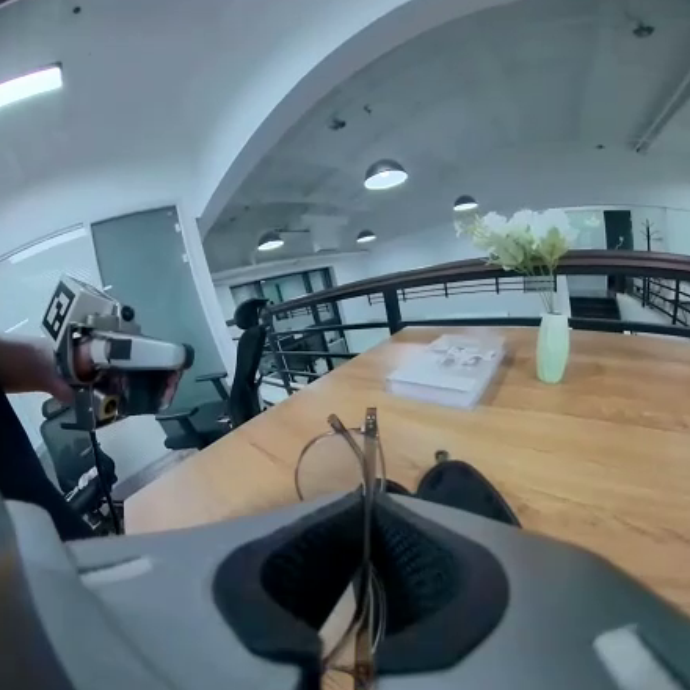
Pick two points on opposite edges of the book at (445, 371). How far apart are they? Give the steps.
True span ~ 19.9 cm
Edge pixels: (392, 371), (494, 371)
Apparent span = 494 - 392 = 102 px
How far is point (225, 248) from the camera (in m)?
4.382
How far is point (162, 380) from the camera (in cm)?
20.1
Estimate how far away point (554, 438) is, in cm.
26.6
